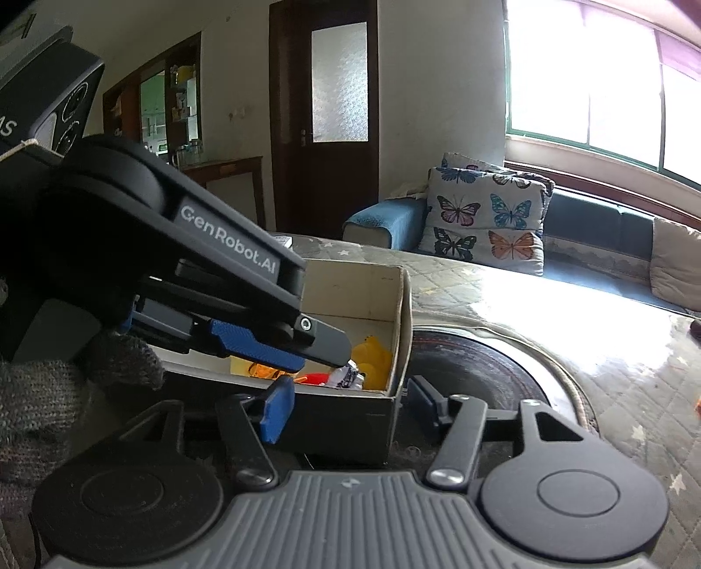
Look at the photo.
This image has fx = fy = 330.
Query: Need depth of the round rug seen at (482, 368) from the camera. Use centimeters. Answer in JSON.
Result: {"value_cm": 30.7}
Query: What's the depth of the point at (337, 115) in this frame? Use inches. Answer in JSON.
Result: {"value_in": 88.2}
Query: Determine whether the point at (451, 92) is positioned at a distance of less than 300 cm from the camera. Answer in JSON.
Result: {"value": true}
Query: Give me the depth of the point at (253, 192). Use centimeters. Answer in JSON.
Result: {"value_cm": 245.1}
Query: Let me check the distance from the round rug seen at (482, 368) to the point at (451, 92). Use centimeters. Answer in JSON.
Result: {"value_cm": 188.5}
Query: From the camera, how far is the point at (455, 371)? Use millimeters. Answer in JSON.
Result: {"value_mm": 305}
